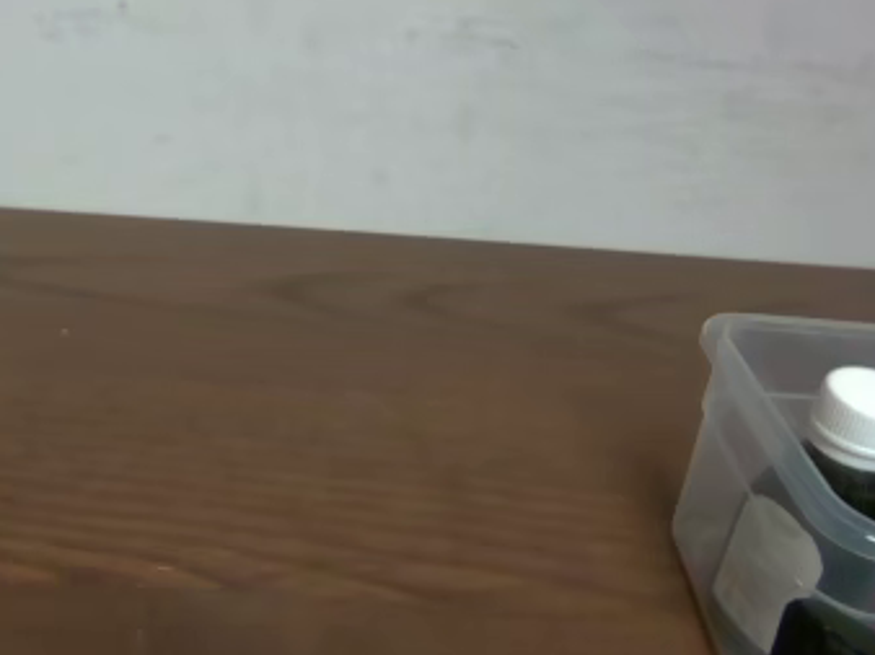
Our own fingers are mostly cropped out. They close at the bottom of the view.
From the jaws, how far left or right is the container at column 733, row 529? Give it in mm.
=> Approximately 138 millimeters to the right.
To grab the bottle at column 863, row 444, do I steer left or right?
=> Right, I think.
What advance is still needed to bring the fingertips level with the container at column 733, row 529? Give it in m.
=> 0.171 meters ahead.
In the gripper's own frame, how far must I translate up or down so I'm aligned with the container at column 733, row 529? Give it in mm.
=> It's 117 millimeters down in the gripper's frame.
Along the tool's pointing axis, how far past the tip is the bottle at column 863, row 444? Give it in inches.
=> Roughly 5.7 inches.
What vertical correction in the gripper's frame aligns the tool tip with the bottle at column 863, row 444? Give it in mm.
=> You'd move 65 millimeters down.
